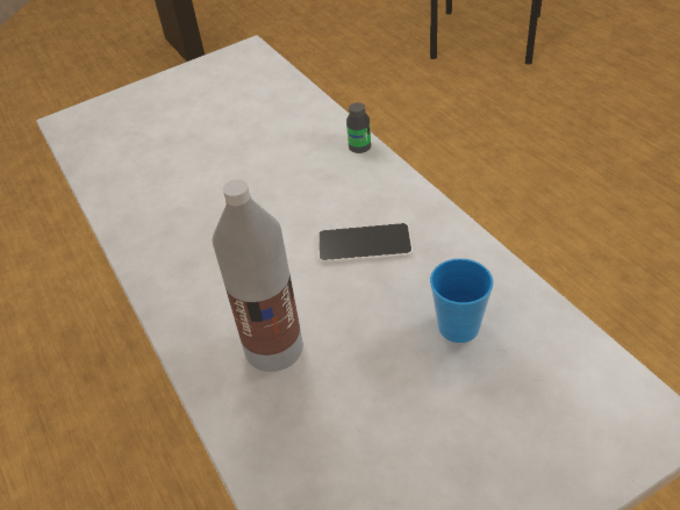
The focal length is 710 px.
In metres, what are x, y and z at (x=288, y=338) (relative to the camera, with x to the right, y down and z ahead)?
(-0.071, 0.116, 0.990)

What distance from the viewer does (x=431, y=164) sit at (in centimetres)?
251.8

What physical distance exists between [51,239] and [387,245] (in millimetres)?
1636

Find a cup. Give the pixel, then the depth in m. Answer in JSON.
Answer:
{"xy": [460, 288], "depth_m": 1.043}

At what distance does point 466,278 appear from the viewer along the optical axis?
102.8cm

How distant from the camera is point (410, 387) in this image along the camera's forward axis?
990 mm

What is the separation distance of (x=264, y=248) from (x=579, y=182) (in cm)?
177.5

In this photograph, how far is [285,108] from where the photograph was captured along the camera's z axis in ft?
4.867

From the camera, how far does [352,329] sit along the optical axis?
1.067 m

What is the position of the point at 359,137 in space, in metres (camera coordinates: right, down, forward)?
(0.036, -0.218, 1.331)

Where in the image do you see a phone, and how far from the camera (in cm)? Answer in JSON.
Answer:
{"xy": [364, 243], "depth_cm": 117.8}

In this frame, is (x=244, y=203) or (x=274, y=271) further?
(x=274, y=271)

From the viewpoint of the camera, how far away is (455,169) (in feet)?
8.170

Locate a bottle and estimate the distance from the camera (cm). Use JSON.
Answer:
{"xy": [358, 129], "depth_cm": 131.8}

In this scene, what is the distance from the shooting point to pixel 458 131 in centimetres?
263.4

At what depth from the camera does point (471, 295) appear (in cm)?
104.3

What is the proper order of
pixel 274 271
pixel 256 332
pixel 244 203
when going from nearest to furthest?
pixel 244 203 < pixel 274 271 < pixel 256 332

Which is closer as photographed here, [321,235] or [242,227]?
[242,227]

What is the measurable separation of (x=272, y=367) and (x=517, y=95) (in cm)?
205.3

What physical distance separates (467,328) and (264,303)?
289 mm
